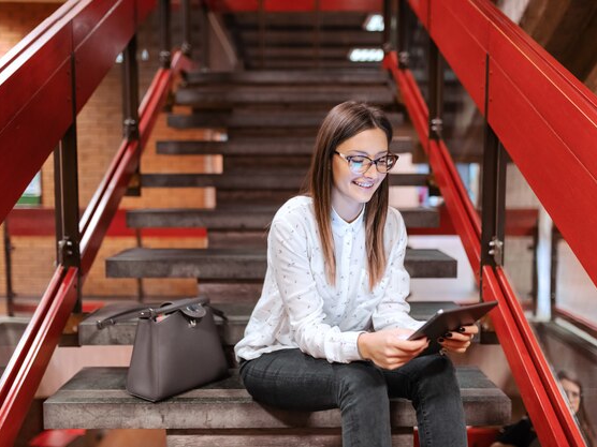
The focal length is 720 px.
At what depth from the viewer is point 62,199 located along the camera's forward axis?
2.26 meters

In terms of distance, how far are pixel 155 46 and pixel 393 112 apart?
4.40ft

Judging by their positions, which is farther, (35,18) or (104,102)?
(104,102)

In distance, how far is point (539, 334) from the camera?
1984 mm

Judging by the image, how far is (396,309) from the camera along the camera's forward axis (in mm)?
1856

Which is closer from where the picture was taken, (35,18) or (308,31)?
(35,18)

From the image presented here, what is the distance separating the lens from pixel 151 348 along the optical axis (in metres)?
1.85

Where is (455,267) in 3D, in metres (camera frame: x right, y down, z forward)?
(0.57, 0.16, 2.60)

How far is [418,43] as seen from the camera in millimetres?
3691

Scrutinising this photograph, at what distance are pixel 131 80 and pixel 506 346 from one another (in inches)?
77.3

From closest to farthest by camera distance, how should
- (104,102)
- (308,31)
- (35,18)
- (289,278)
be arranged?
(289,278), (35,18), (104,102), (308,31)

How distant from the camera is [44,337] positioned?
202 cm

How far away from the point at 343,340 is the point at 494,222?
0.87m

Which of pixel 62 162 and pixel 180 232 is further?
pixel 180 232

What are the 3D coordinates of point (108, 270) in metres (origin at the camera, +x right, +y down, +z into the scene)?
(-0.69, 0.17, 2.64)

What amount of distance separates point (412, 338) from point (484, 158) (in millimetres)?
990

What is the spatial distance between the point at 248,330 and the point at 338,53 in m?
8.04

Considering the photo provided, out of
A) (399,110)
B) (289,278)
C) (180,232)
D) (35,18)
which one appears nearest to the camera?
(289,278)

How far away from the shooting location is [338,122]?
1.75 metres

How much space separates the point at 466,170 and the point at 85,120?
143cm

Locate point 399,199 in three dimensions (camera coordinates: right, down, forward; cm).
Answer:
(207, -48, 1473)

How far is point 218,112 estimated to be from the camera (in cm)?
417

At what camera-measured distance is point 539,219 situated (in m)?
2.07
